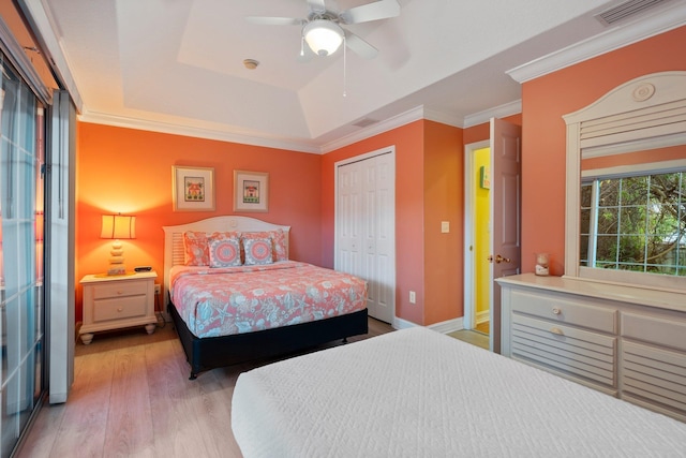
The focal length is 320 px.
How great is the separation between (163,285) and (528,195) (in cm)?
407

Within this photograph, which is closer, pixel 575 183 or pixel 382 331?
pixel 575 183

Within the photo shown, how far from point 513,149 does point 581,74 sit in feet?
2.20

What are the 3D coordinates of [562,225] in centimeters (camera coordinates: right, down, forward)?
(156, -2, 229)

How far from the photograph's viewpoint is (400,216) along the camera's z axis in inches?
145

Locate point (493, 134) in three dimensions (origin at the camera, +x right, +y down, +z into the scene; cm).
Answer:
(118, -74, 252)

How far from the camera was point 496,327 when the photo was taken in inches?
98.2

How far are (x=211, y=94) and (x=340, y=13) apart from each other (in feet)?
7.37

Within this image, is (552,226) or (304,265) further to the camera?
(304,265)

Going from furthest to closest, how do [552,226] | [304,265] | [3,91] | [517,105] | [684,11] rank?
[304,265] > [517,105] > [552,226] > [684,11] > [3,91]

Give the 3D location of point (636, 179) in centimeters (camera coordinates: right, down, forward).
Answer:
(181, -30, 198)

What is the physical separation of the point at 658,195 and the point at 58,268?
3.80 m

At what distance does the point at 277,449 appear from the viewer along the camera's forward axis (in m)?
0.83

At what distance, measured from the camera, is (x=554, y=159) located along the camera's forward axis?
233 centimetres

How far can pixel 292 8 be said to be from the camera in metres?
2.53

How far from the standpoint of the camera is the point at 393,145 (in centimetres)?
376

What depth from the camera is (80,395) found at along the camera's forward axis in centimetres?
228

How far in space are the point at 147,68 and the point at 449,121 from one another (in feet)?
10.3

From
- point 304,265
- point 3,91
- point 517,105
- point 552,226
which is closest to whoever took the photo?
point 3,91

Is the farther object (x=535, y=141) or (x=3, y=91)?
(x=535, y=141)

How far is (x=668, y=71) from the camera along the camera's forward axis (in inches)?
72.1

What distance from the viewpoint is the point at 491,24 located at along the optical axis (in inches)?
86.5

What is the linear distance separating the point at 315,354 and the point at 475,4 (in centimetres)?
245
